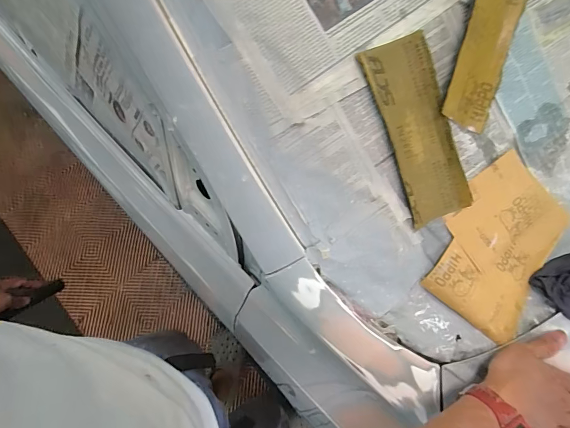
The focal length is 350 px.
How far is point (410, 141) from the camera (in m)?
0.440
